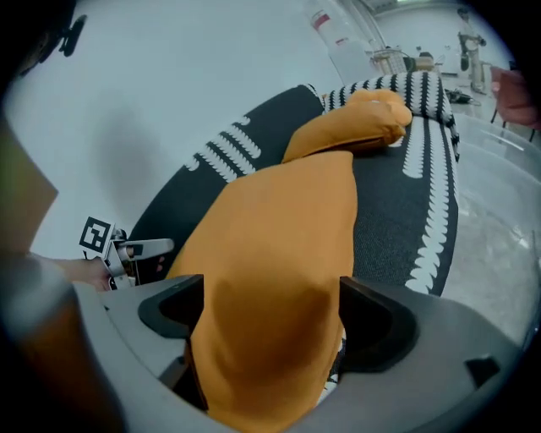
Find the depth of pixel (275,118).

47.7 centimeters or so.

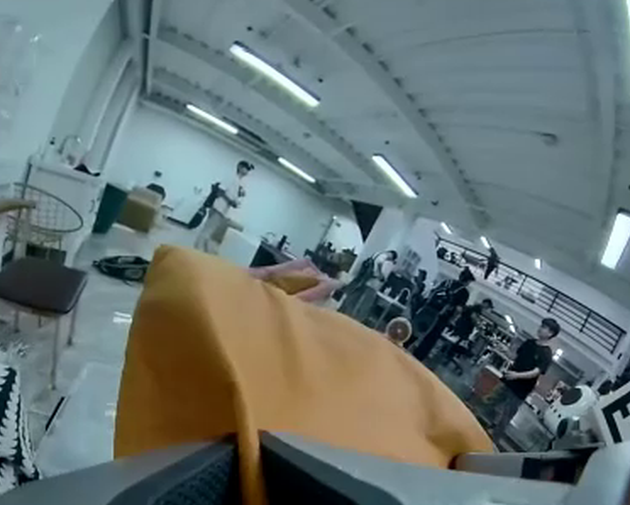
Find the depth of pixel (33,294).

55.3 centimeters or so.

